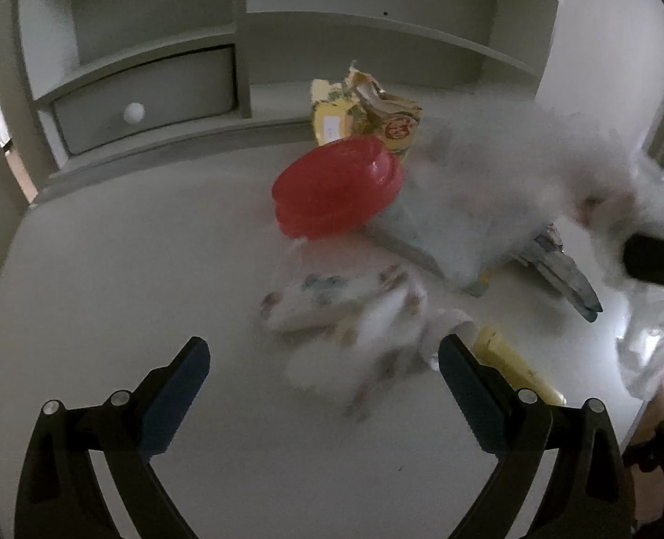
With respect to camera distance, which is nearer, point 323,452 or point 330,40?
point 323,452

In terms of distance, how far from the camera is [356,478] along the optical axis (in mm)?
99

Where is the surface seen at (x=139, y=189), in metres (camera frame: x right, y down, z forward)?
(-0.162, -0.066, 0.193)

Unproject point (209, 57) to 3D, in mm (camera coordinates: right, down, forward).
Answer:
(-122, -214, 209)

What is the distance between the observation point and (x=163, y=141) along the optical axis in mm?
236

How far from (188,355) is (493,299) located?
174mm

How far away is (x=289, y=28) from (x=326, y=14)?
0.148 metres

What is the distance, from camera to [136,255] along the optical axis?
0.155 metres

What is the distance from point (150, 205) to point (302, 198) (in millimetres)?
128

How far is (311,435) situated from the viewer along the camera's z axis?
0.110 meters

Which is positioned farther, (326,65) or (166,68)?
(326,65)

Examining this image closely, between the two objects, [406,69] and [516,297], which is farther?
[406,69]

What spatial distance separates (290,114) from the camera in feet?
0.933

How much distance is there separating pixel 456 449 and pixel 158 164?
0.306 m

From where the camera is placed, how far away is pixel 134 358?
11.7 cm

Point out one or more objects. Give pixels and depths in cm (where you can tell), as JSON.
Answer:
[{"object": "yellow tube", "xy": [516, 366], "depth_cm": 12.8}, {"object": "small drawer", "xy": [144, 104], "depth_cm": 22.0}, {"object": "blurred floral-printed wrapper", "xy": [343, 301]}, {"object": "red plastic lid", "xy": [338, 188], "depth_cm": 14.5}]

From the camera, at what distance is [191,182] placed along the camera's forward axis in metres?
0.202

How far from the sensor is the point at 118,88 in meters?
0.188
